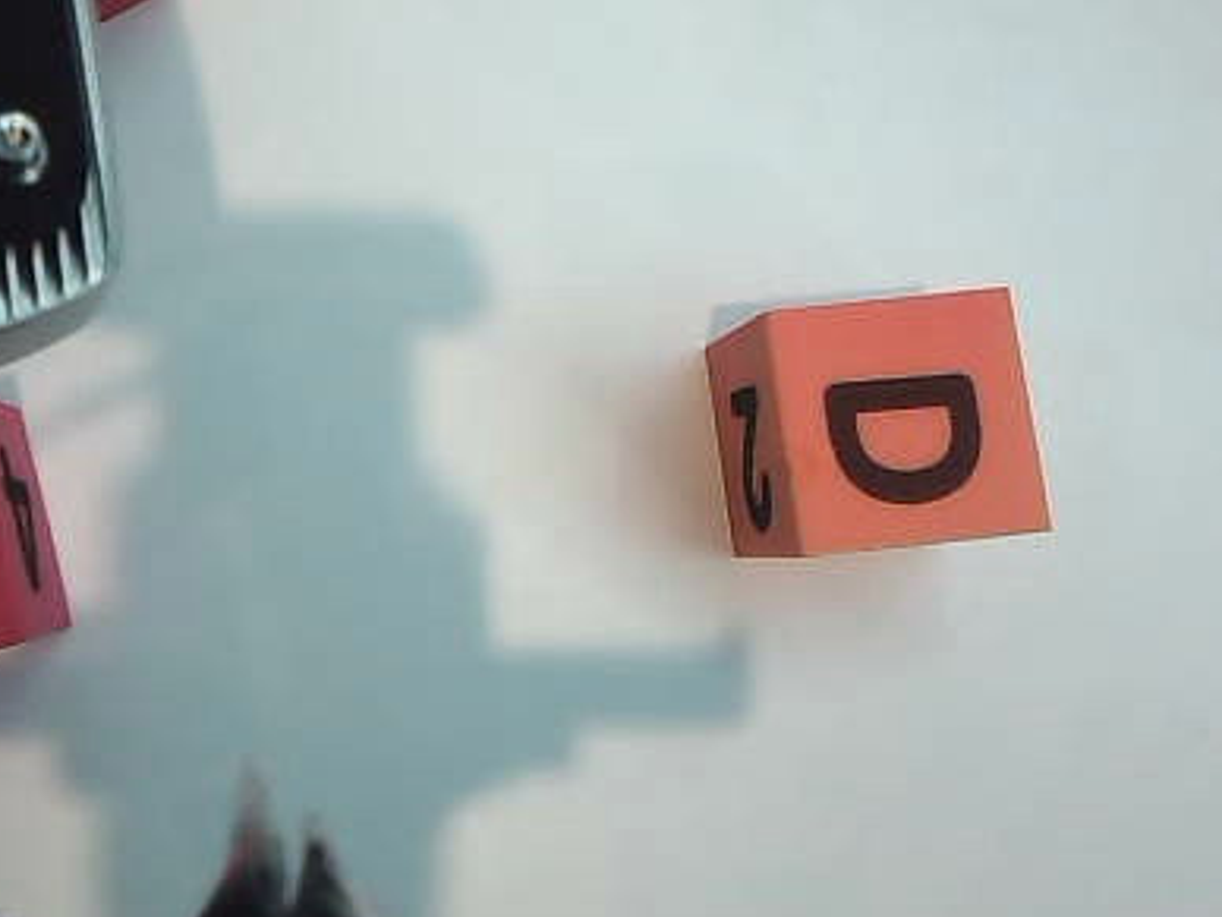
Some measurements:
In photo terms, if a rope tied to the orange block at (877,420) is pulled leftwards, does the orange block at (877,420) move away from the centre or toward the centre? toward the centre
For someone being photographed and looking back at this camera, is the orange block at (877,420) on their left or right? left
